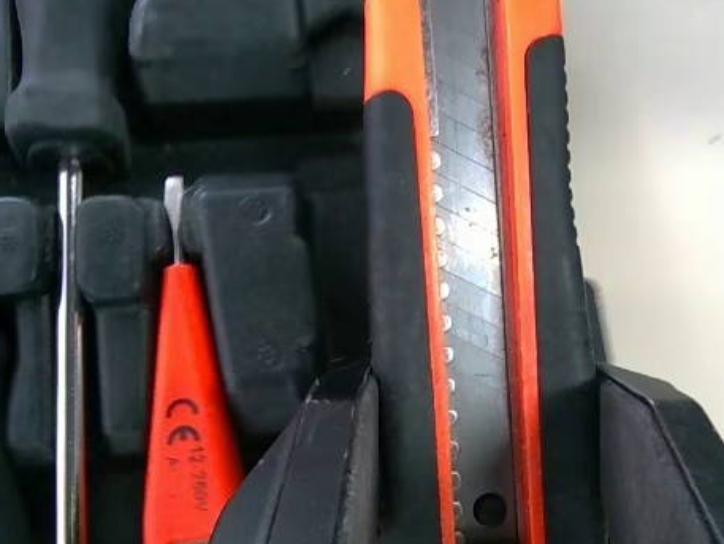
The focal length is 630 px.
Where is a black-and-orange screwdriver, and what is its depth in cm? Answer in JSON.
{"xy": [194, 465], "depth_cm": 10.7}
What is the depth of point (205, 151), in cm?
13.8
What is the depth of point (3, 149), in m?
0.12
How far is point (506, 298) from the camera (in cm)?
10.7
